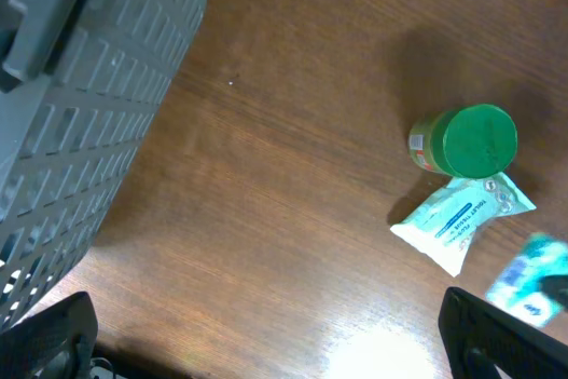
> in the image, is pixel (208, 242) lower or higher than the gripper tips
Pixel (208, 242) is higher in the image.
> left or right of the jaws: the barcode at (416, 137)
Right.
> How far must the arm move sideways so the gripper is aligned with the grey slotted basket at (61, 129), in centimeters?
Something like 11.0 cm to the left.
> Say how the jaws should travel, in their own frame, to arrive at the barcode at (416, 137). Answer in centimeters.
Measured from the fingertips in the gripper's frame, the barcode at (416, 137) lies 15.0 cm to the right, 4.2 cm down and 27.5 cm forward.
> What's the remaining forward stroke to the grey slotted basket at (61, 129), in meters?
About 0.106 m.
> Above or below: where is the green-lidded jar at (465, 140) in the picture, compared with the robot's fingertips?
The green-lidded jar at (465, 140) appears above the robot's fingertips in the picture.
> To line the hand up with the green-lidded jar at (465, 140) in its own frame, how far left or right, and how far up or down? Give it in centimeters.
You'd move 16.9 cm to the right and 2.7 cm down.
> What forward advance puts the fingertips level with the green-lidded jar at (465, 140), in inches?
Looks like 8.7 in.
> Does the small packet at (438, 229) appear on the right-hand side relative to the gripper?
yes
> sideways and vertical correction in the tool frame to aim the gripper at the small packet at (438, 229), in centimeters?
The sideways and vertical offset from the gripper's axis to the small packet at (438, 229) is 17.5 cm to the right and 13.0 cm down.
